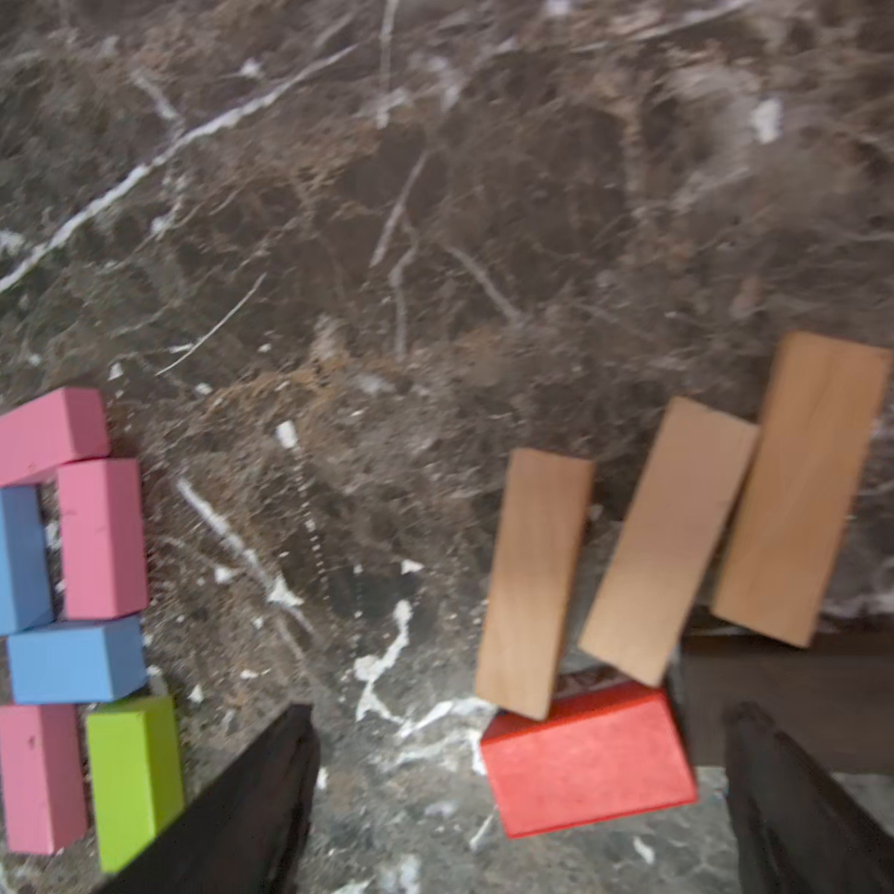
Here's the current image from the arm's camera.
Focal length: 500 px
A vertical line starts at the photo's centre and slides sideways. To cross the red block @ column 584, row 766 before reaching a side edge, which way should it slide, left or right?
Right
Listing them right to left as the camera sees them, which should I name first, the wooden block @ column 534, row 579 or the dark brown block @ column 837, row 705?
The dark brown block
Compared with panning right, does panning the camera left carry more or less chance of the dark brown block @ column 837, row 705 blocking the middle of the view?
Less
